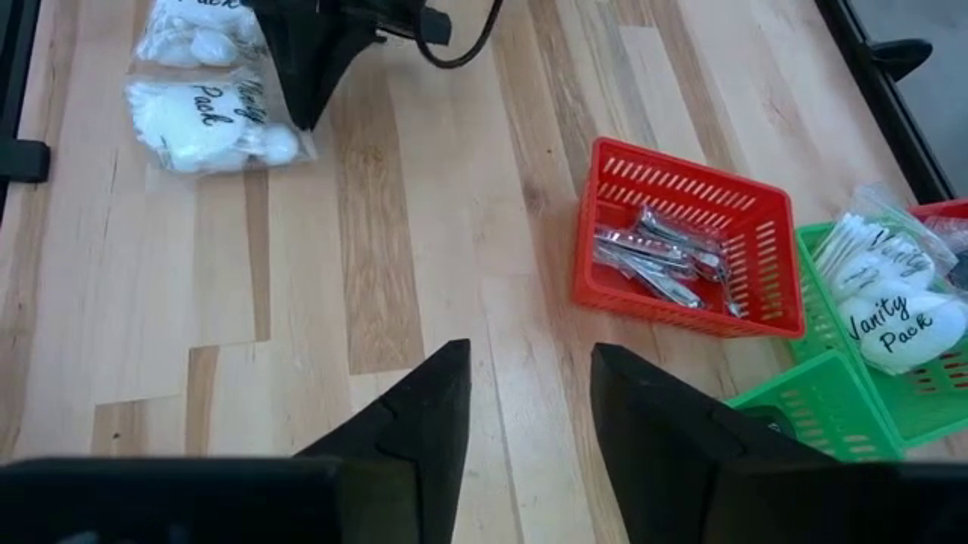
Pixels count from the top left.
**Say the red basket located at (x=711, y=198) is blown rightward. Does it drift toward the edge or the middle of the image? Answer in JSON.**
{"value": "the edge"}

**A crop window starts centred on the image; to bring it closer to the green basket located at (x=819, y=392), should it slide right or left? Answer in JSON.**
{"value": "right"}

